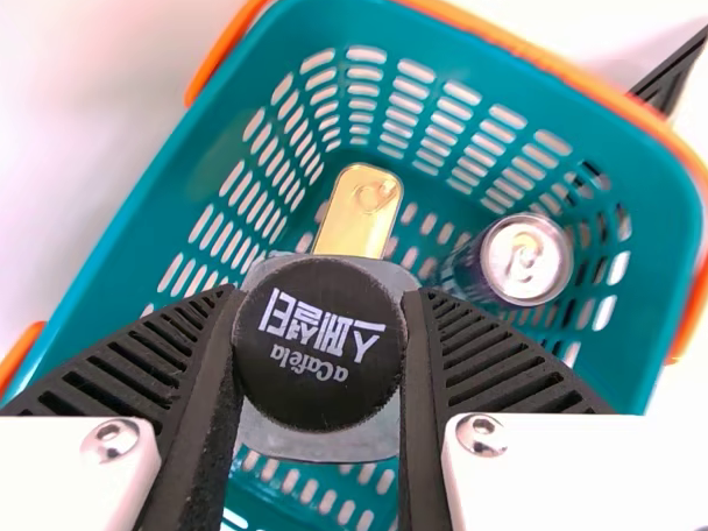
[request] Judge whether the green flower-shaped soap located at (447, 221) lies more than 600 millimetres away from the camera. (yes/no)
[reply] I can't spot any green flower-shaped soap.
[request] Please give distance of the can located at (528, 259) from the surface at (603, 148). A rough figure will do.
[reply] They're about 84 millimetres apart.
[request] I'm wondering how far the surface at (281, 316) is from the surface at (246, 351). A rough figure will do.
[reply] roughly 11 millimetres
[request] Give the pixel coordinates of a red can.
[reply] No red can in view, so I can't say.
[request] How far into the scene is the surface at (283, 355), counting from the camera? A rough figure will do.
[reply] It's about 99 millimetres away.
